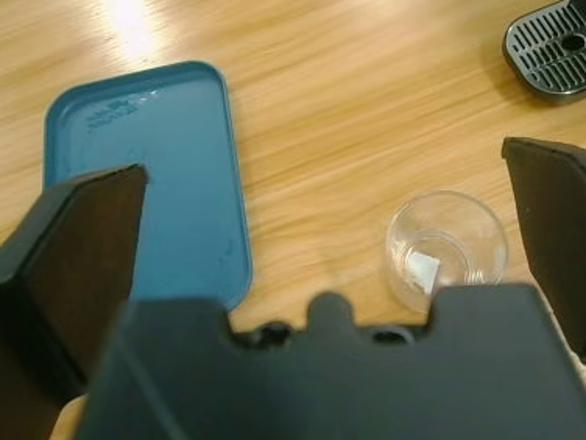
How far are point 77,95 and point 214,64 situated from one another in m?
0.133

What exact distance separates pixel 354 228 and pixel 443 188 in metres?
0.080

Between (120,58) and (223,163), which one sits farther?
(120,58)

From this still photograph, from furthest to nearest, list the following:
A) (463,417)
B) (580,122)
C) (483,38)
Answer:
1. (483,38)
2. (580,122)
3. (463,417)

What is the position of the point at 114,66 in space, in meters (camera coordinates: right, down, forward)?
(-0.174, -0.150, 0.458)

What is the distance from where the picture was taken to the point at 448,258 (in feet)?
1.149

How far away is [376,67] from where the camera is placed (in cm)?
41.1

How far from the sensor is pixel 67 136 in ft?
1.443

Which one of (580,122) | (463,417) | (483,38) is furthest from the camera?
(483,38)

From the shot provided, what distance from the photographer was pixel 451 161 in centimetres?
37.3

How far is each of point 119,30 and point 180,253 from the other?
249 mm

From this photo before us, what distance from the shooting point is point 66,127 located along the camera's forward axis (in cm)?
44.3

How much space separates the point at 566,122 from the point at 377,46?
176 mm

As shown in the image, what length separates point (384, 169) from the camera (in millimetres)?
381

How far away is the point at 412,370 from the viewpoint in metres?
0.051

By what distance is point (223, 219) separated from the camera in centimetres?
39.0

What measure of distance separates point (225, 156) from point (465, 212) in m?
0.208

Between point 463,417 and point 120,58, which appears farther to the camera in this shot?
point 120,58

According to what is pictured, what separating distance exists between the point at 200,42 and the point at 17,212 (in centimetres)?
22.6

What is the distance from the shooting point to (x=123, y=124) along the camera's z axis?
1.423ft

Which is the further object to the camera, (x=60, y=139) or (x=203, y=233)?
(x=60, y=139)

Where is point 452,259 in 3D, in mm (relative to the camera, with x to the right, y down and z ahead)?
(123, 31, 349)

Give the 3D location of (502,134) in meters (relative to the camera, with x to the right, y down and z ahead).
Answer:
(0.175, -0.071, 0.372)
